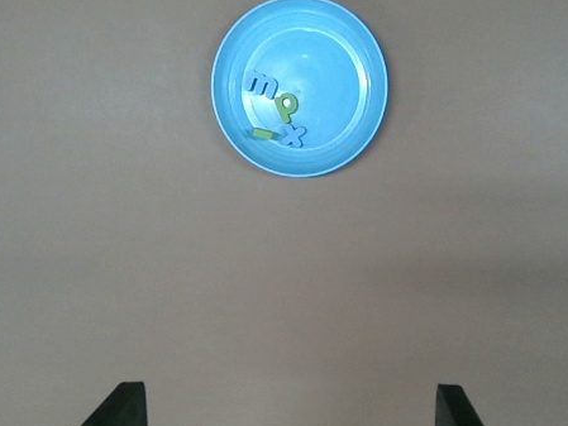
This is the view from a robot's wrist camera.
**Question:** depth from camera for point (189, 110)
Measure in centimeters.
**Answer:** 59.5

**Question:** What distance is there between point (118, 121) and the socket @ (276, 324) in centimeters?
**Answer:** Not visible

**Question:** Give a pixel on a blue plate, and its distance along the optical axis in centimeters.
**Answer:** (342, 43), 55.4 cm

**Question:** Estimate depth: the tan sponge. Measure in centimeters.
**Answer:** Not in this picture

